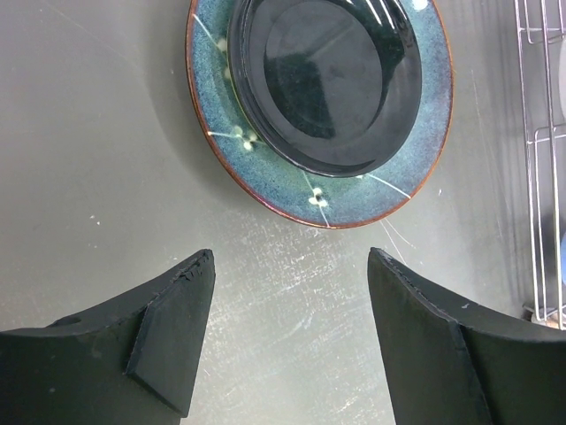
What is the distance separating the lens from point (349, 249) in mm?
295

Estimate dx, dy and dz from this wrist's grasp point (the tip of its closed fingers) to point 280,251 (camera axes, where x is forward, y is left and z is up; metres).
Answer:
(0.120, 0.006, -0.011)

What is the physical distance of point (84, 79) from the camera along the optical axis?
0.21 meters

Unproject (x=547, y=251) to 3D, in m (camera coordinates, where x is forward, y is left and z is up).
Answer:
(0.396, -0.302, -0.044)

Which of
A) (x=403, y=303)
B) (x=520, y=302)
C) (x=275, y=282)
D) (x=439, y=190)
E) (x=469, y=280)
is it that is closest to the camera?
(x=403, y=303)

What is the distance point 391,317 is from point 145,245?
174 millimetres

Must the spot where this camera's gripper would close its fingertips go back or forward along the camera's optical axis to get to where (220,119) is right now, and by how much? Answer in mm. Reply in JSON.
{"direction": "forward", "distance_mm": 63}

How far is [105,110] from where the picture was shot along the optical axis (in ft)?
0.70

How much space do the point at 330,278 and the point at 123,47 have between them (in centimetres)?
22.4

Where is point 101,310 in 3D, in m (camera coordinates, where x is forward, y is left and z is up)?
(0.084, 0.046, -0.024)

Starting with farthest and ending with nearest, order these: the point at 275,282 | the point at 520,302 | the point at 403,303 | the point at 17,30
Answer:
the point at 520,302 → the point at 275,282 → the point at 17,30 → the point at 403,303

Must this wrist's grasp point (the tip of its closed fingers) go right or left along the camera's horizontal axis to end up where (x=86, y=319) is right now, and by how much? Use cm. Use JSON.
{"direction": "left", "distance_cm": 4.5}

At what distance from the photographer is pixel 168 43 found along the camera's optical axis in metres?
0.23

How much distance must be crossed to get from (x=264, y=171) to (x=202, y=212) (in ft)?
0.18

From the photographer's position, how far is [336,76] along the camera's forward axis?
24.5cm

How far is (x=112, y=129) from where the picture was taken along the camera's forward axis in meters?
0.22

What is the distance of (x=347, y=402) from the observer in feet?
1.00

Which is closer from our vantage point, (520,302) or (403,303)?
(403,303)

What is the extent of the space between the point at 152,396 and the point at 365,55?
0.25 m

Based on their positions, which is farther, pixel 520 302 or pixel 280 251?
pixel 520 302

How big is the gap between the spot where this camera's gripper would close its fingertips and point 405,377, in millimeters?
66

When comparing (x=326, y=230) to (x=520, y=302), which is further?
(x=520, y=302)

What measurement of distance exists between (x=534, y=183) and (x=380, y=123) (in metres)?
0.26

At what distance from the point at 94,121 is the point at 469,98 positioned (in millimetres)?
334

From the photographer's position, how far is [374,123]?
0.25m

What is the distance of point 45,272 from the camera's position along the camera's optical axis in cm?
20.7

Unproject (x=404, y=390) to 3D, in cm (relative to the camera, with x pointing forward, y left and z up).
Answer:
(10.1, -3.5, -5.3)
